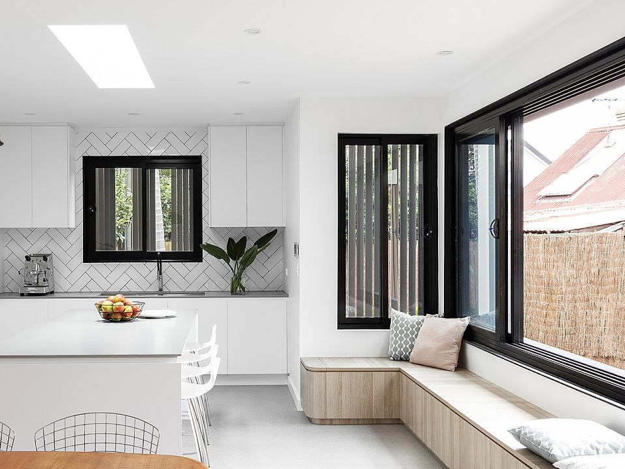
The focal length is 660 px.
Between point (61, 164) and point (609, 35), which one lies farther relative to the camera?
point (61, 164)

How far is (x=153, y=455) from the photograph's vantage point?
2.18 m

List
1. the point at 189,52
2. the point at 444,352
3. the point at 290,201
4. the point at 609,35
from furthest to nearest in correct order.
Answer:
the point at 290,201 → the point at 444,352 → the point at 189,52 → the point at 609,35

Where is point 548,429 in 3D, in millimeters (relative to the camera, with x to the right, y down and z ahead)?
(1024, 855, 3010)

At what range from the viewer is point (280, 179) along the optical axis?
6.44 meters

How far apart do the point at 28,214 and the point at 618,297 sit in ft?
16.8

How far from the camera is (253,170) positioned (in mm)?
6411

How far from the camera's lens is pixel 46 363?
10.8 ft

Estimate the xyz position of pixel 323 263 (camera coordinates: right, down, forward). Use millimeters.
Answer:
(84, 236, 5329)

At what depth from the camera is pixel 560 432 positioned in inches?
117

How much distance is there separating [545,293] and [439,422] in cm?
99

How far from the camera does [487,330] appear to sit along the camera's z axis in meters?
4.68

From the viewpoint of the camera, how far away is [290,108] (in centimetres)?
571

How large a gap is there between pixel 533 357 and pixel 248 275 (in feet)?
11.3

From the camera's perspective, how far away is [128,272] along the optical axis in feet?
21.9

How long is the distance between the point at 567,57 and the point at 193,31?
6.45 feet

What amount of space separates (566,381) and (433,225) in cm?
205

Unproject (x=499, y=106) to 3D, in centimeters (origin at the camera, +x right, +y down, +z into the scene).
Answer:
(119, -82, 440)

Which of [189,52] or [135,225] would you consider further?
[135,225]

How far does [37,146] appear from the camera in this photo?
617 centimetres

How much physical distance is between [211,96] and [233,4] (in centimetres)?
204

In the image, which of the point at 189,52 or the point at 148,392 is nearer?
the point at 148,392

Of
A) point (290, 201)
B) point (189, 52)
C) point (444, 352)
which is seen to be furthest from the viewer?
point (290, 201)
